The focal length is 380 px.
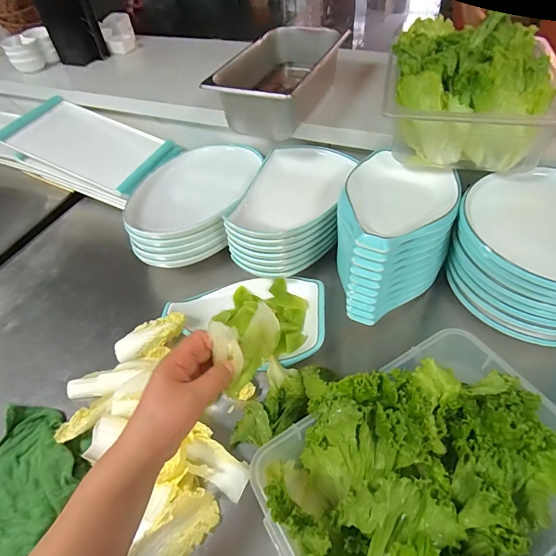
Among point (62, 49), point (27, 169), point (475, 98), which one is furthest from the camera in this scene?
point (62, 49)

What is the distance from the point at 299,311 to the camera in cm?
63.1

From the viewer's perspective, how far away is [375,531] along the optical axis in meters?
0.340

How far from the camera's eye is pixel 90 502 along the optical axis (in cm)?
28.8

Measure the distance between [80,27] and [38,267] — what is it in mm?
747

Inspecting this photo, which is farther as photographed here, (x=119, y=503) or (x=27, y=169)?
(x=27, y=169)

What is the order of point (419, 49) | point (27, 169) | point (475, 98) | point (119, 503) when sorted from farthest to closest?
point (27, 169)
point (419, 49)
point (475, 98)
point (119, 503)

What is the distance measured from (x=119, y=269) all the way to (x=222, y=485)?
1.839 ft

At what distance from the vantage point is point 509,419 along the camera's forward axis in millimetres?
377

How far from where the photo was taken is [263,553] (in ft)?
1.400

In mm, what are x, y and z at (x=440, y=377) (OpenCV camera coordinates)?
(179, 110, 415)

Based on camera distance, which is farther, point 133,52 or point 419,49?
point 133,52

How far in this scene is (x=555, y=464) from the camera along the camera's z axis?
372mm

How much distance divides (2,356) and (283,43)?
83.7cm

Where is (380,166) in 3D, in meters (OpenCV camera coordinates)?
(0.179, -0.196, 0.658)

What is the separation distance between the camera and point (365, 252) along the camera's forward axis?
49.4cm

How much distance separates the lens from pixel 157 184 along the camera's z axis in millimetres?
808

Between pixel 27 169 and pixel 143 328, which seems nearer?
pixel 143 328

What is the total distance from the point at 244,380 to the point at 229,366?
0.021 meters

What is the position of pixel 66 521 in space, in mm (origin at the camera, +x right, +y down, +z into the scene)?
(-161, 185, 286)

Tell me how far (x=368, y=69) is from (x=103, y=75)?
0.796 m

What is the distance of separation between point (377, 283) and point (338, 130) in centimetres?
36.7

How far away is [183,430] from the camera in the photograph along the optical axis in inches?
12.38
